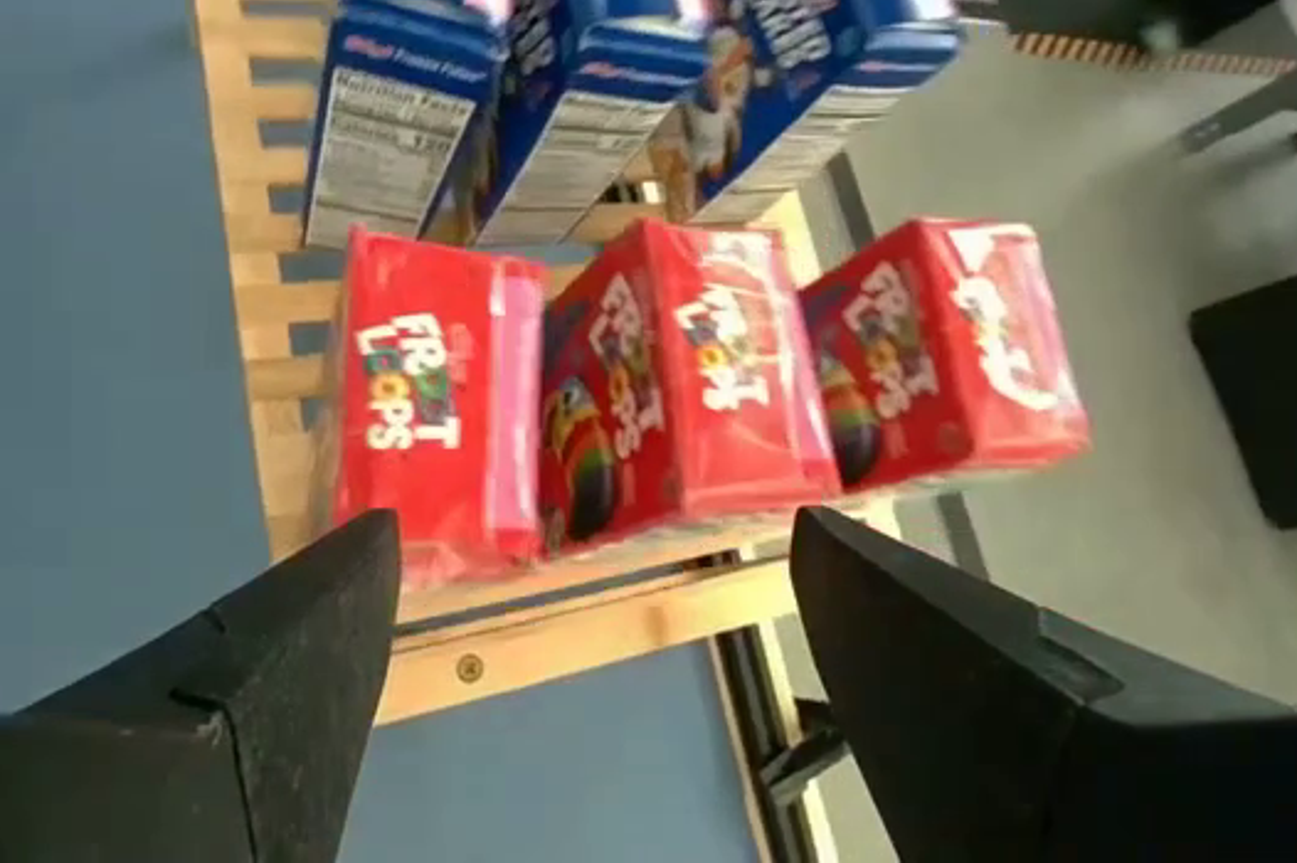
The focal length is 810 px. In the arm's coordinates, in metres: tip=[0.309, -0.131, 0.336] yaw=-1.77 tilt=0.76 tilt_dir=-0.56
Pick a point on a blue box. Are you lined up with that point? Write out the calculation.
Blue box: pixel (607, 60)
Spot straight below the gripper: (346, 662)
Gap right in the image ≈ 0.028 m
Gap up in the image ≈ 0.145 m
Image right, in the arm's axes = (cos(yaw), sin(yaw)) = (cos(-1.77), sin(-1.77)) = (-0.198, -0.980)
Image up, in the arm's axes = (-sin(yaw), cos(yaw)) = (0.980, -0.198)
Move = gap right × image right + gap up × image up = 0.028 × (-0.198, -0.980) + 0.145 × (0.980, -0.198) = (0.137, -0.056) m
Target = tip + move = (0.309, -0.131) + (0.137, -0.056) = (0.446, -0.187) m
Length of the move = √(0.137² + (-0.056)²) = 0.148 m
Lined up (within 0.02 m)? 0.148 ≥ 0.02, so no
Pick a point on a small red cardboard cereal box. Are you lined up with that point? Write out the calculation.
Small red cardboard cereal box: pixel (948, 385)
Spot straight below the gripper: (346, 662)
Gap right in the image ≈ 0.134 m
Gap up in the image ≈ 0.066 m
Image right, in the arm's axes = (cos(yaw), sin(yaw)) = (cos(-1.77), sin(-1.77)) = (-0.198, -0.980)
Image up, in the arm's axes = (-sin(yaw), cos(yaw)) = (0.980, -0.198)
Move = gap right × image right + gap up × image up = 0.134 × (-0.198, -0.980) + 0.066 × (0.980, -0.198) = (0.038, -0.144) m
Target = tip + move = (0.309, -0.131) + (0.038, -0.144) = (0.347, -0.275) m
Length of the move = √(0.038² + (-0.144)²) = 0.149 m
Lined up (within 0.02 m)? 0.149 ≥ 0.02, so no
